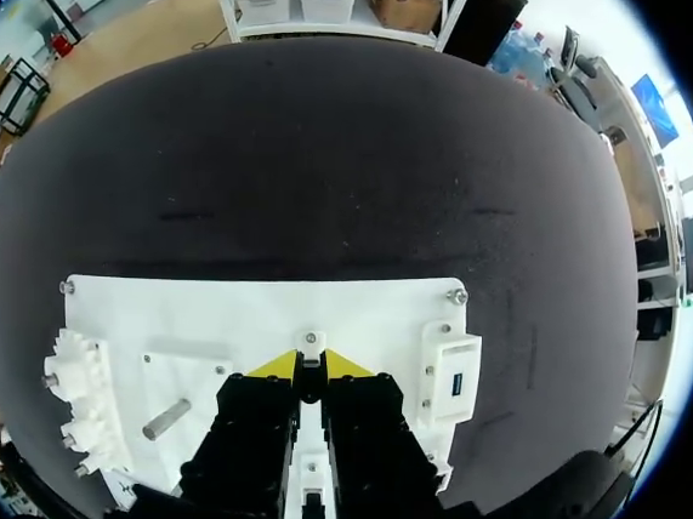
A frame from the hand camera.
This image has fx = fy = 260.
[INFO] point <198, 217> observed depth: 5.4 in
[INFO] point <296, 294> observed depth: 5.2 in
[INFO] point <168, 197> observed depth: 5.4 in
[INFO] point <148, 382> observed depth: 4.3 in
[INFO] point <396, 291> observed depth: 5.5 in
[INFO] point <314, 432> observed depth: 4.8 in
